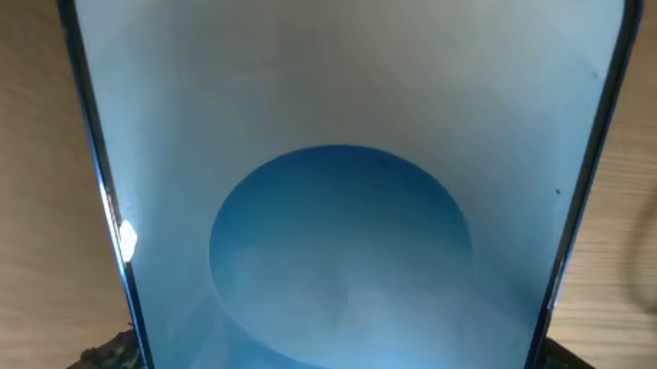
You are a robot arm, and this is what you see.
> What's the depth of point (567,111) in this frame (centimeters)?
About 6.3 cm from the camera.
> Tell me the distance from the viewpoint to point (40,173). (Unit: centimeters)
13.4 cm, roughly.
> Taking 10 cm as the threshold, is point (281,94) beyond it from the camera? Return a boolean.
false
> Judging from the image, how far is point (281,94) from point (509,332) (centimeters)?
The distance is about 5.8 cm.
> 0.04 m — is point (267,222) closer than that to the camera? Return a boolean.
false
